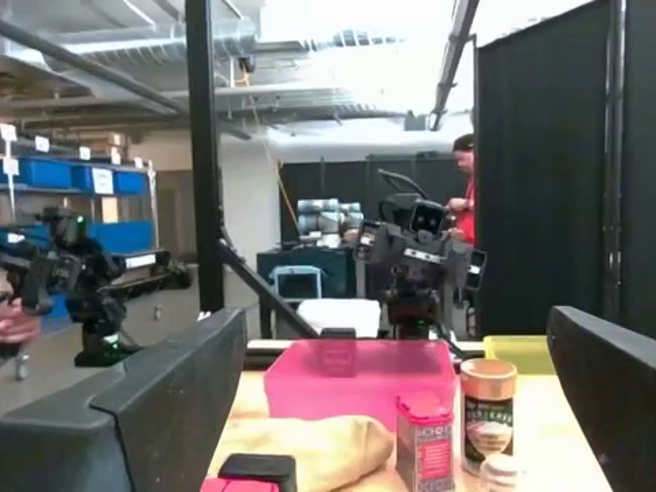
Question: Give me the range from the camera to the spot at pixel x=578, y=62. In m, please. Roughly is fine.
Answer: 1.34 meters, roughly.

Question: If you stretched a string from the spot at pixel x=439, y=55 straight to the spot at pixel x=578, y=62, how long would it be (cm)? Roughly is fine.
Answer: I get 307 centimeters.

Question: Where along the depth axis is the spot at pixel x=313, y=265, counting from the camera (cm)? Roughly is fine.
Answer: I'd say 289 centimeters.

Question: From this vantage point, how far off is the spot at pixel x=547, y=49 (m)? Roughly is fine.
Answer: 1.44 meters, roughly.

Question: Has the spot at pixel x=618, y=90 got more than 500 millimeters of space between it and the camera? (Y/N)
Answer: Y.

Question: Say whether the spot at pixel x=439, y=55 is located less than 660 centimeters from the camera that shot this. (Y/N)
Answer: Y.

